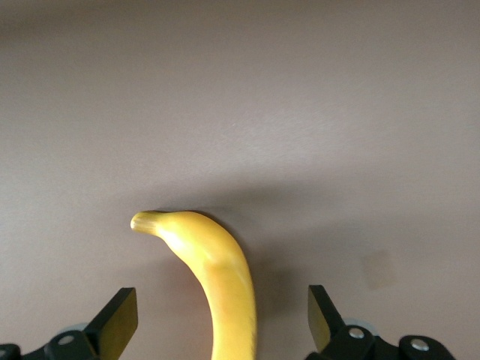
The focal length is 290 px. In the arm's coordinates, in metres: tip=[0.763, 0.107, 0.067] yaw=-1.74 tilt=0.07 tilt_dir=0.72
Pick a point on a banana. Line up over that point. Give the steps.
Banana: pixel (222, 281)
Where the gripper would land: (232, 265)
Error right in the picture ≈ -0.006 m
Error up in the picture ≈ -0.010 m
Picture right, in the arm's axes = (cos(yaw), sin(yaw)) = (cos(-1.74), sin(-1.74)) = (-0.168, -0.986)
Picture up, in the arm's axes = (-sin(yaw), cos(yaw)) = (0.986, -0.168)
Move = error right * picture right + error up * picture up = -0.006 * (-0.168, -0.986) + (-0.010) * (0.986, -0.168) = (-0.009, 0.008) m
New position = tip + move = (0.763, 0.107) + (-0.009, 0.008) = (0.754, 0.115) m
Distance to move = sqrt((-0.009)^2 + 0.008^2) = 0.012 m
Already lined up (within 0.02 m)? 0.012 < 0.02, so yes
